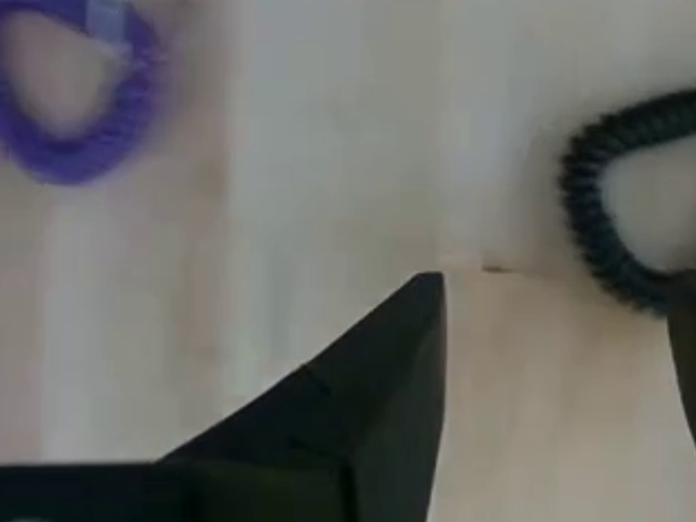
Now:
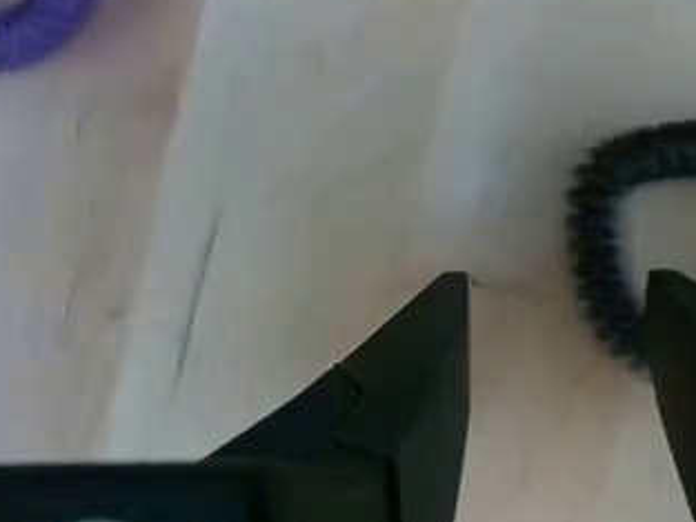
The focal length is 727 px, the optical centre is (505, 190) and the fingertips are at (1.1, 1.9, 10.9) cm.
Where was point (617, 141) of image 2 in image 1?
[589, 129]
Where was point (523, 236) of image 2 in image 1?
[526, 222]
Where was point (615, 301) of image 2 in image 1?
[611, 257]
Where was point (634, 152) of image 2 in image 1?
[603, 138]
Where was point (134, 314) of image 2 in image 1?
[224, 349]
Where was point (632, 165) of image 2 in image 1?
[604, 147]
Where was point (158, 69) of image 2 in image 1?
[209, 151]
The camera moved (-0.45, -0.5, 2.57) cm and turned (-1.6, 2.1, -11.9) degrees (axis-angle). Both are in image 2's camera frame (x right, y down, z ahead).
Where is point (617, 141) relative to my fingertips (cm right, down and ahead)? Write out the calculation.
In image 1: (589, 129)
Lens distortion: small
Without the rotation = (589, 129) rotated by (1.6, -2.1, 11.9) degrees = (575, 125)
Disparity in x = 575 − 617 = -42 px
Pixels from centre = 575 − 505 = 70 px
Depth = (focal length × move right − pixels from centre × move ahead) ÷ disparity = (727 × (-0.45) − 70 × 2.57) ÷ (-42) = (-327.15 − 179.9) ÷ (-42) = -507.05 ÷ (-42) = 12.1 cm
Right of the camera = (x − centre x) × depth ÷ focal length = (617 − 505) × 12.1 ÷ 727 = 1.9 cm
Down from the camera = (y − centre y) × depth ÷ focal length = (141 − 190) × 12.1 ÷ 727 = -0.8 cm
Offset = (right, down, depth) − fingertips = (1.9, -0.8, 12.1) − (1.1, 1.9, 10.9) = (0.8, -2.7, 1.2) cm
Between the fingers? no
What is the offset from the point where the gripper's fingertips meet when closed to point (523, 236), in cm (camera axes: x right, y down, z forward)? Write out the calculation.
In image 1: (526, 222)
Lens distortion: small
Without the rotation = (526, 222) rotated by (1.6, -2.1, 11.9) degrees = (495, 203)
Disparity in y = 203 − 236 = -33 px
Pixels from centre = 203 − 190 = 13 px
Depth = (focal length × move down − pixels from centre × move ahead) ÷ disparity = (727 × (-0.5) − 13 × 2.57) ÷ (-33) = (-363.5 − 33.41) ÷ (-33) = -396.91 ÷ (-33) = 12.0 cm
Right of the camera = (x − centre x) × depth ÷ focal length = (523 − 505) × 12.0 ÷ 727 = 0.3 cm
Down from the camera = (y − centre y) × depth ÷ focal length = (236 − 190) × 12.0 ÷ 727 = 0.8 cm
Offset = (right, down, depth) − fingertips = (0.3, 0.8, 12.0) − (1.1, 1.9, 10.9) = (-0.8, -1.1, 1.1) cm
Between the fingers? maybe
